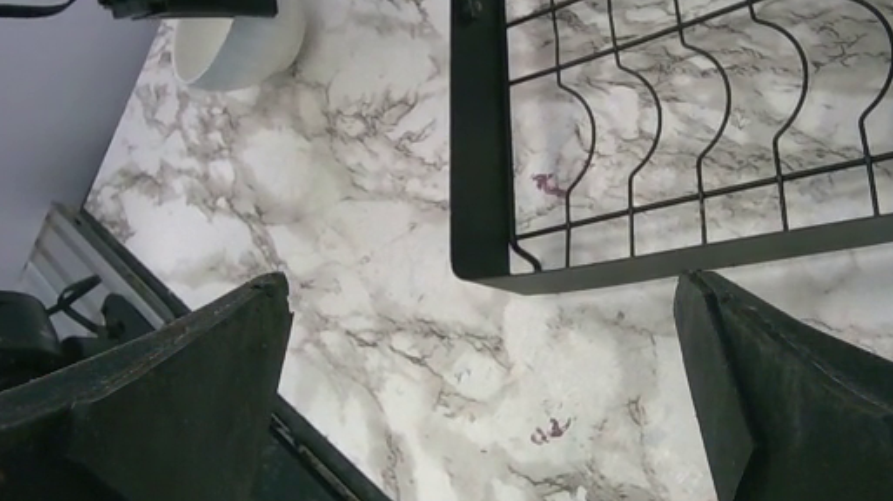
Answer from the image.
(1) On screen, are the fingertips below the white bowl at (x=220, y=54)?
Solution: Yes.
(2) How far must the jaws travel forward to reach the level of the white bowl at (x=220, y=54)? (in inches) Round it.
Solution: About 12 in.
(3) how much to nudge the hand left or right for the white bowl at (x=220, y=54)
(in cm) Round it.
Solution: 20 cm to the left, roughly.
